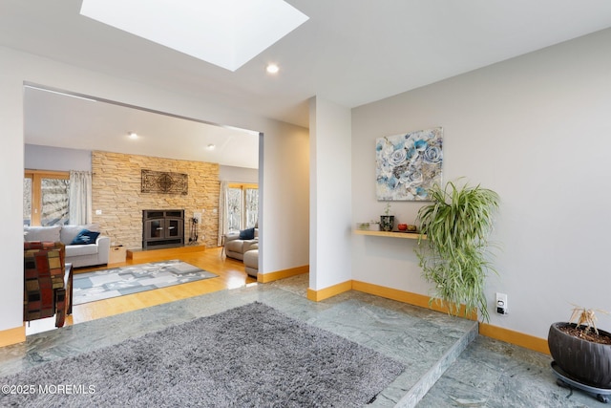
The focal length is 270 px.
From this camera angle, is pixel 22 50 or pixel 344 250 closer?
pixel 22 50

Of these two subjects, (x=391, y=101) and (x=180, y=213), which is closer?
(x=391, y=101)

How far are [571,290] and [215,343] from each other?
295cm

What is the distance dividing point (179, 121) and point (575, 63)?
6022 mm

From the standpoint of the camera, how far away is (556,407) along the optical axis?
1695 mm

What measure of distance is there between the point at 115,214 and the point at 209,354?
5955mm

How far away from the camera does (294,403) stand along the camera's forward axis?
1596mm

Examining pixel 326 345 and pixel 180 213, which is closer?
pixel 326 345

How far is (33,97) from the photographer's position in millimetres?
4305

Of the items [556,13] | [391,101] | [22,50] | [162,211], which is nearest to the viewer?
[556,13]

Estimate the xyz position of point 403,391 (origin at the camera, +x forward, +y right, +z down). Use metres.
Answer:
(1.69, 0.61, 1.16)

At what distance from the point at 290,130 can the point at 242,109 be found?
0.95 m

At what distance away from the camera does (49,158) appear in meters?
5.92

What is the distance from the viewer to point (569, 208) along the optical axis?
2.23m

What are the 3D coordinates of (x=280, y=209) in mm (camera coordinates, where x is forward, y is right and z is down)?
(4359, -404, 91)

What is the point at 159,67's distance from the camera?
2676mm

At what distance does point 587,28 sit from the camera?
2088 mm

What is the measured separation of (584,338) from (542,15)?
2.27 metres

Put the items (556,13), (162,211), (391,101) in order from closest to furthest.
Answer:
1. (556,13)
2. (391,101)
3. (162,211)

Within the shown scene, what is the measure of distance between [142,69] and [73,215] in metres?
5.09

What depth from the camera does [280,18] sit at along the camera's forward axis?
86.7 inches

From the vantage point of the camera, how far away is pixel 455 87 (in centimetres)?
288

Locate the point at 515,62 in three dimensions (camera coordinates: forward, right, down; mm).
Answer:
(2506, 1923, -1297)
